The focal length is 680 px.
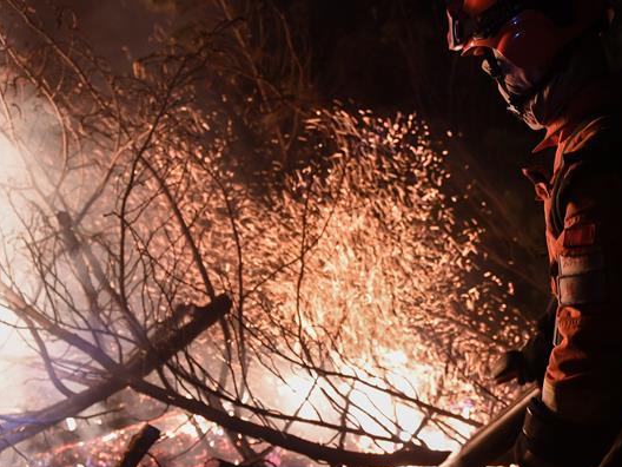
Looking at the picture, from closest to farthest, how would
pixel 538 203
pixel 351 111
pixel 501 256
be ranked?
pixel 538 203, pixel 501 256, pixel 351 111

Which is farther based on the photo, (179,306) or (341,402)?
(341,402)

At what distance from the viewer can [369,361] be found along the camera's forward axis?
246 inches

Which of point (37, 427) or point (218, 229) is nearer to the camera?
point (37, 427)

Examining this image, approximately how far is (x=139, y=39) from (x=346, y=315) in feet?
36.6

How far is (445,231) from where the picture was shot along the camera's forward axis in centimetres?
708

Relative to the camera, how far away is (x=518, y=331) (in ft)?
21.9

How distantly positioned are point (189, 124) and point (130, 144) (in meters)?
3.63

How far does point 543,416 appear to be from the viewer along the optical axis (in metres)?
2.27

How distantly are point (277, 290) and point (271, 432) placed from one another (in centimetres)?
264

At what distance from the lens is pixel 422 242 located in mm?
6791

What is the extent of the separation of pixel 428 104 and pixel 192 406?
10232 mm

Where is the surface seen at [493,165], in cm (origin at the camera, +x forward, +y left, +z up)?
(727, -191, 70)

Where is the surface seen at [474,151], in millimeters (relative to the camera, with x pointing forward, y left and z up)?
(8044, -1891, 940)

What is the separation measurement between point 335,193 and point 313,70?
7383 millimetres

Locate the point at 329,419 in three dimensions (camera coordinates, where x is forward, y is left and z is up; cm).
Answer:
(673, -18, -187)

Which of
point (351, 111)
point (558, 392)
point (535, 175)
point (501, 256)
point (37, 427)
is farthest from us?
point (351, 111)

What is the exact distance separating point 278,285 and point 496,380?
3.66 m

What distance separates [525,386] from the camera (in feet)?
10.9

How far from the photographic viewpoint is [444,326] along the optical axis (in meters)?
6.59

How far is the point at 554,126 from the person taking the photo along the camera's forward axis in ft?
8.70

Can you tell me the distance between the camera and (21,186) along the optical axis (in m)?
5.66

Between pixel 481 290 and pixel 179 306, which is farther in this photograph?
pixel 481 290
